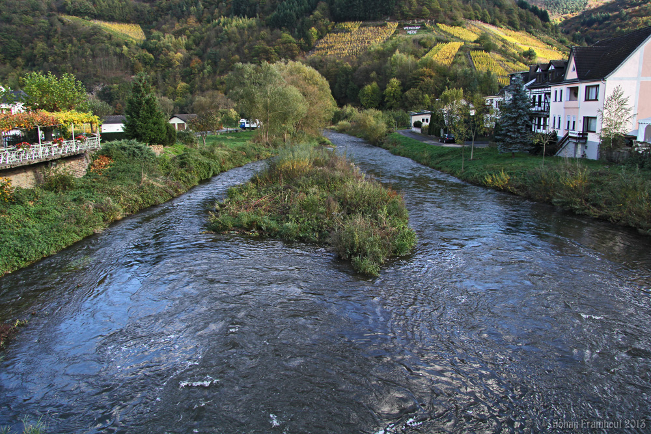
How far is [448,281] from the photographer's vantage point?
12773 millimetres

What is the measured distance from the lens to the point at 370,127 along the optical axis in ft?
194

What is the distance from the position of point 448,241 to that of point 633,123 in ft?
70.1

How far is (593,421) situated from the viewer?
23.7ft

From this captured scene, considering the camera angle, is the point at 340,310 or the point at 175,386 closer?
the point at 175,386

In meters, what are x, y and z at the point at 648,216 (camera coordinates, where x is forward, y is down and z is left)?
(17.08, -0.03, -13.25)

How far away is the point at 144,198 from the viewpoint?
2306 centimetres

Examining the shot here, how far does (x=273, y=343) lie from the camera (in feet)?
31.3

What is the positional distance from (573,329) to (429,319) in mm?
3352

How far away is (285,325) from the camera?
1031 centimetres

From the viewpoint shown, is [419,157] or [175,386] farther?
[419,157]

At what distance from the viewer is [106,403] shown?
7715 millimetres

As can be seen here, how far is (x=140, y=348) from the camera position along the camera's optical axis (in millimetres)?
9406

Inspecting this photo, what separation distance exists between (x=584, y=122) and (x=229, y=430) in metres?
33.5

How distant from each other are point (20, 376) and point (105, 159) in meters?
19.6

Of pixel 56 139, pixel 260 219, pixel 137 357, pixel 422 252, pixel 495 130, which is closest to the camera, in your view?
pixel 137 357

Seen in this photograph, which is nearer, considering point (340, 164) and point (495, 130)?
point (340, 164)

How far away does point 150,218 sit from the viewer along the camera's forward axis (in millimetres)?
20672

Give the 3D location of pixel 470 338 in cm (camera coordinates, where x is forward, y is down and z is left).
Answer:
(972, 282, -339)

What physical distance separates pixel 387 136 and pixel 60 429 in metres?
54.5

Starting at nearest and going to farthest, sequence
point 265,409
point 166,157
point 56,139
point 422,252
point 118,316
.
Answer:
1. point 265,409
2. point 118,316
3. point 422,252
4. point 56,139
5. point 166,157

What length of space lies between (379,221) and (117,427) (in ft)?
37.9

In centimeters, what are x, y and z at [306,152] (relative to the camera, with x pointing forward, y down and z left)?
(2372, -367, 106)
